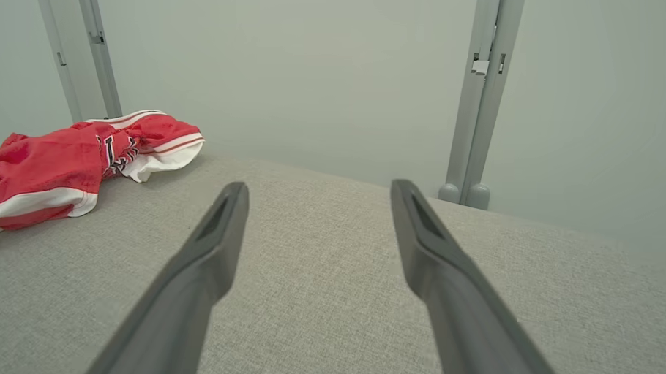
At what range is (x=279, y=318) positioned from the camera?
26.5 cm

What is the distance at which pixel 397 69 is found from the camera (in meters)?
0.665

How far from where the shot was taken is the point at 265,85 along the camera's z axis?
2.567ft

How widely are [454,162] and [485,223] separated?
327 millimetres

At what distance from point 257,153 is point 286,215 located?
520 millimetres

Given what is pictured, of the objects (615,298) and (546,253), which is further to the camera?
(546,253)

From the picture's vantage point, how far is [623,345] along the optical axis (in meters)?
0.263

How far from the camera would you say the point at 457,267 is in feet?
0.253

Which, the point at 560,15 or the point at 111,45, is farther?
the point at 111,45

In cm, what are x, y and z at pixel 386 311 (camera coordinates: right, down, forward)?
(3.9, 9.2, 27.6)

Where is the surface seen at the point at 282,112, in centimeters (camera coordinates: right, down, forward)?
(-11.5, -16.8, 79.8)

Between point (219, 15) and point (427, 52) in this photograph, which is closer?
point (427, 52)

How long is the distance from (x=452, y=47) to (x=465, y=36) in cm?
2.7

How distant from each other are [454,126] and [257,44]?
17.22 inches

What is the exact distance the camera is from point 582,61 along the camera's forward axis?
57.0 cm

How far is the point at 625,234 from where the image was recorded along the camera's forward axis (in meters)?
0.666

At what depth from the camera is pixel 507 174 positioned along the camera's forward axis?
0.696m

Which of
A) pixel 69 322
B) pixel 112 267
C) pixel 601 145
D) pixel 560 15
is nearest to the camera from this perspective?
pixel 69 322

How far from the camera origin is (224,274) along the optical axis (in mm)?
82

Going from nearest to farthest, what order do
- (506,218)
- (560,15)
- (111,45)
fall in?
(506,218) → (560,15) → (111,45)

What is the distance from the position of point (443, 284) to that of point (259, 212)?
32.8 centimetres

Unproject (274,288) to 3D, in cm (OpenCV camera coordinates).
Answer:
(-4.7, 8.1, 29.0)

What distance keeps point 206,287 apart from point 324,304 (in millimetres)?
215
